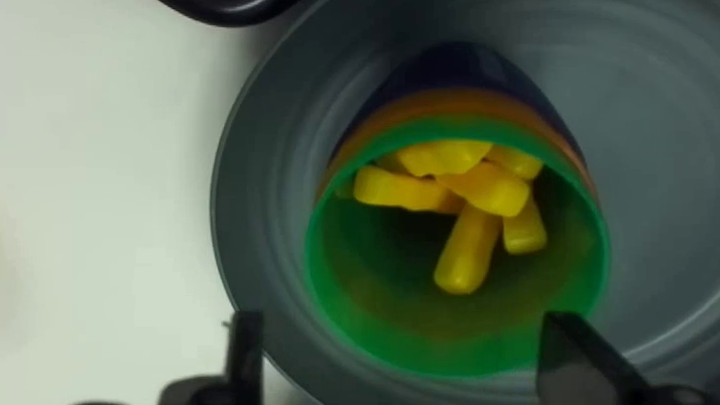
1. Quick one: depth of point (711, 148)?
29.3 centimetres
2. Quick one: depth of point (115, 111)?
31.8 centimetres
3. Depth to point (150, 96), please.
31.3 centimetres
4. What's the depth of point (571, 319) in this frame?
16.3 centimetres
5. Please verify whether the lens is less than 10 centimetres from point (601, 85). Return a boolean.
false
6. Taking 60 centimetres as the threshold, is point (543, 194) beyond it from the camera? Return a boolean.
false
